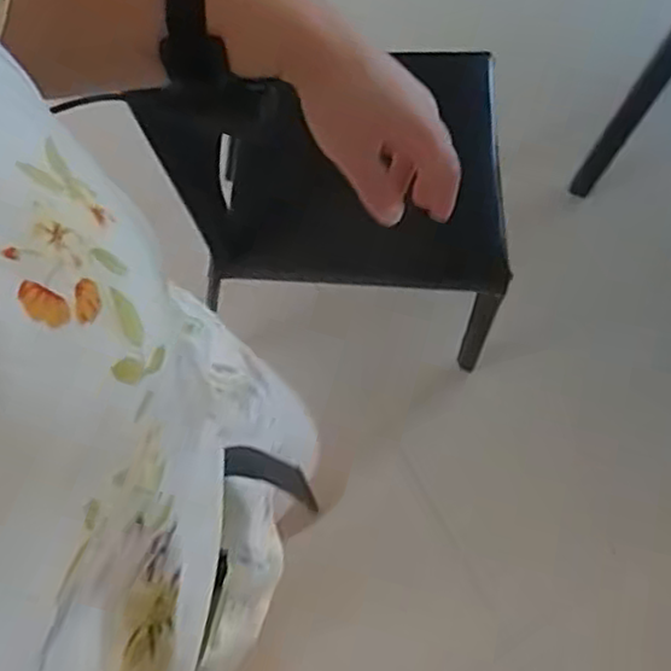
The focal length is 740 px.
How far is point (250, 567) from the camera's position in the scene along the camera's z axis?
0.495 m

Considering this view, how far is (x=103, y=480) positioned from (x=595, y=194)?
1.478 meters

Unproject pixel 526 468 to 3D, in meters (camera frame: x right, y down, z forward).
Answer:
(0.296, 0.191, 1.195)

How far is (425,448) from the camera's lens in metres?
1.212

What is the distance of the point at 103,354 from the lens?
0.711ft

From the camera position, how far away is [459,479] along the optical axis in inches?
47.21

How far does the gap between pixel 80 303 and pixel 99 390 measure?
0.080 ft

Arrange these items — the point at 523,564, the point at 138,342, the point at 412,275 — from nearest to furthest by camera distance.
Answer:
the point at 138,342 < the point at 412,275 < the point at 523,564

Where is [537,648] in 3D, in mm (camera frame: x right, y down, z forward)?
(277, 406, 1106)

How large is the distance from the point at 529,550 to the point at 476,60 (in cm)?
74.0

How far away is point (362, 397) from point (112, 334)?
935 millimetres

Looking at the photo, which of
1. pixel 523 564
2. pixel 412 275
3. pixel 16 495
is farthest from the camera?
pixel 523 564

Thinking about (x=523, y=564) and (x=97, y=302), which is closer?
(x=97, y=302)

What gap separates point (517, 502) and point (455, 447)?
119mm

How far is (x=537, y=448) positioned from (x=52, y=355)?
108.3 cm

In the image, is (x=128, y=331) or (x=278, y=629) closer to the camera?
(x=128, y=331)

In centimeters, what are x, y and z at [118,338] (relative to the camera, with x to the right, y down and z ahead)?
(-6.1, -0.1, 22.1)

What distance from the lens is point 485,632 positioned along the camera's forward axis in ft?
3.676

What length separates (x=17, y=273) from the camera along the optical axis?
198 millimetres

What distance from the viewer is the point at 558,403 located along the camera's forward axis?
57.46 inches

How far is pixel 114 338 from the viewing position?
22.0 cm

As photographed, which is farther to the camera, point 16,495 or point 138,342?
point 138,342

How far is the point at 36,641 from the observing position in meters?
0.233
